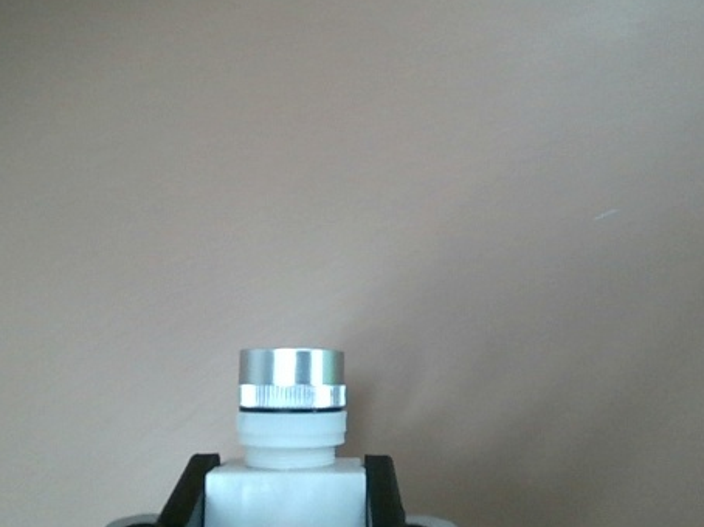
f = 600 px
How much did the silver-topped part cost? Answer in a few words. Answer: Can't tell from the photo.
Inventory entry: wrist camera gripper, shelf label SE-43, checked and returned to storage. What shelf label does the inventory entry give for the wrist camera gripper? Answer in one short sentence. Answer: The shelf label is SE-43.
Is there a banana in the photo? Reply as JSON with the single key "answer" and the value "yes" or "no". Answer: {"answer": "no"}
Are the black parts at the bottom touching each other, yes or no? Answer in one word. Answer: No
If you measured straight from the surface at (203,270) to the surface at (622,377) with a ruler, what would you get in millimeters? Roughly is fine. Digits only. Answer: 165
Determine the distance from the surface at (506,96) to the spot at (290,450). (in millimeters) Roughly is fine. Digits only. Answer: 182
